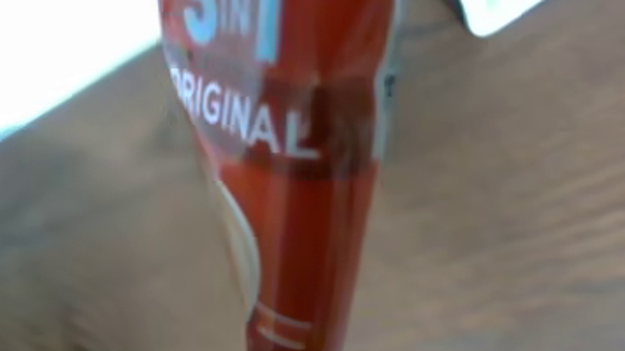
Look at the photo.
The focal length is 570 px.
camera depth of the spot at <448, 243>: 39.6 centimeters.
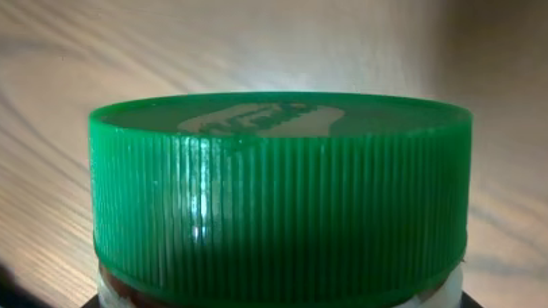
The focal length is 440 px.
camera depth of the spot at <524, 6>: 20.1 centimeters.
